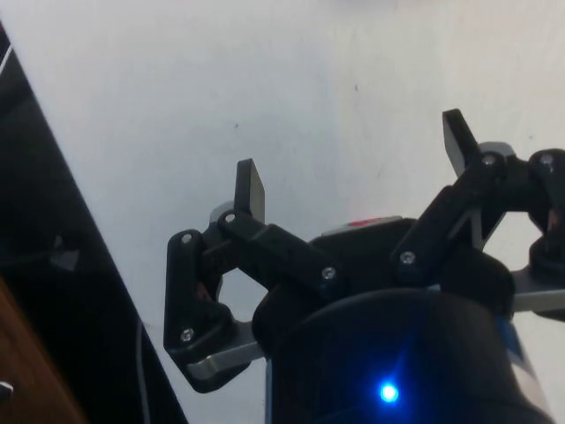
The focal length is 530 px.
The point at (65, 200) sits 65.2 cm from the camera.
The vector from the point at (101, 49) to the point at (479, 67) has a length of 31.6 cm.
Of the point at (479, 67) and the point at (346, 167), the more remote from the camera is the point at (346, 167).
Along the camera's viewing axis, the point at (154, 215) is 56.6 cm out.
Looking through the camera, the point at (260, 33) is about 43.9 cm away.
